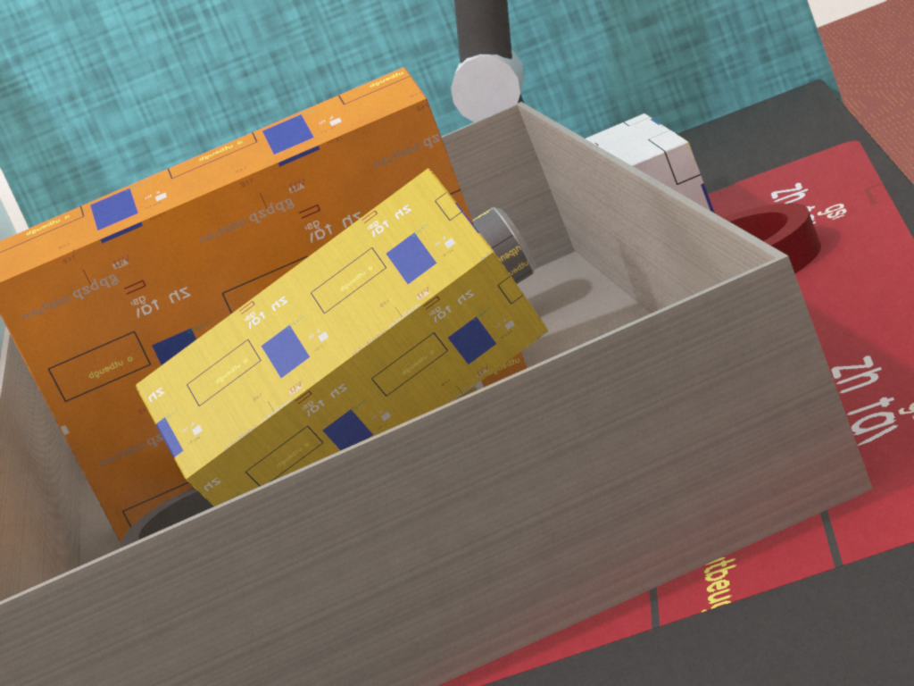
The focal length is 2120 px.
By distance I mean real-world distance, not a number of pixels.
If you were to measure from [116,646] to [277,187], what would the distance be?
37.7cm

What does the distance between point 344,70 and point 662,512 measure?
88.3 cm

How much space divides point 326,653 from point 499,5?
2.653 feet

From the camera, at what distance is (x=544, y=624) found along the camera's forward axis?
969 millimetres

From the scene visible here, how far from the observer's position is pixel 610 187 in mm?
1293

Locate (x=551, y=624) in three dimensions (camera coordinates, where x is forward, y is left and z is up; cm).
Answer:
(96.9, -4.3, -12.9)

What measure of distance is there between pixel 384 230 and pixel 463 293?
0.190 feet

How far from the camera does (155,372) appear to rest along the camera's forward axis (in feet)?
3.51

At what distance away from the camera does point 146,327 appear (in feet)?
4.12

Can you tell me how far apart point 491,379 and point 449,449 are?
39.5cm

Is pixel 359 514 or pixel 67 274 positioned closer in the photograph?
pixel 359 514

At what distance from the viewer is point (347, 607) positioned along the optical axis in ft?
3.12

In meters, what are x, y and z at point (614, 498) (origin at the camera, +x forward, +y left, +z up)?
(0.961, -0.071, -0.071)

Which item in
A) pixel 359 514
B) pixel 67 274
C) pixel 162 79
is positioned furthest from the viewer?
pixel 162 79

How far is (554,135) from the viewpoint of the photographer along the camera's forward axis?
141.4cm

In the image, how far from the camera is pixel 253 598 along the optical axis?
3.090ft

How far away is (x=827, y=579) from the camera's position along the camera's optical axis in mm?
915

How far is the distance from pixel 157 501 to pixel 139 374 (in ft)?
0.30

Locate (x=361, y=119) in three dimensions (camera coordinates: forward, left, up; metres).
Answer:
(1.240, 0.056, 0.131)

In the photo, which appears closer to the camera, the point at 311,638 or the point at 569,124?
the point at 311,638

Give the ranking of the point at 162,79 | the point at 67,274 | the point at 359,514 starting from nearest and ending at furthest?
the point at 359,514 < the point at 67,274 < the point at 162,79

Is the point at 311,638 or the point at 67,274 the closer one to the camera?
the point at 311,638

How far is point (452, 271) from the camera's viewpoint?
1.02 meters
